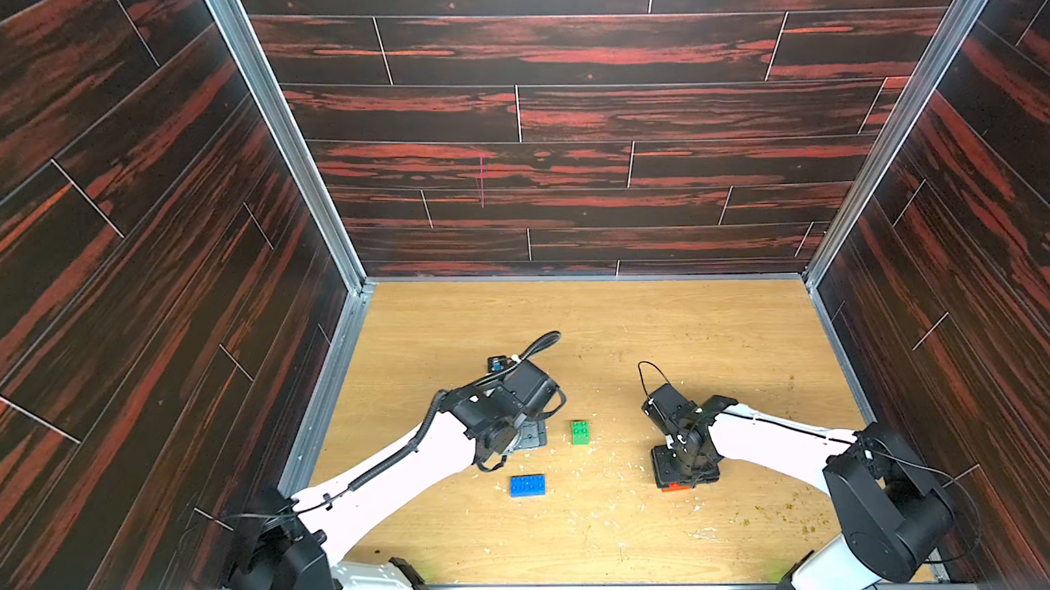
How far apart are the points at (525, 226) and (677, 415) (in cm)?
59.5
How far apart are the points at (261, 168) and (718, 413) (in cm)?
90.6
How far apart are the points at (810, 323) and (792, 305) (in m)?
0.065
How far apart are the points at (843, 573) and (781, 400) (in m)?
0.488
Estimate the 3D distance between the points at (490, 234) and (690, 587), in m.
0.831
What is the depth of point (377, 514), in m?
0.465
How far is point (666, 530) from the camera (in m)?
0.844
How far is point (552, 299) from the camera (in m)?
1.180
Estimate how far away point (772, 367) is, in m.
1.056
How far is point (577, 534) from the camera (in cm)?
83.8
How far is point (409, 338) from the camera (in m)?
1.117
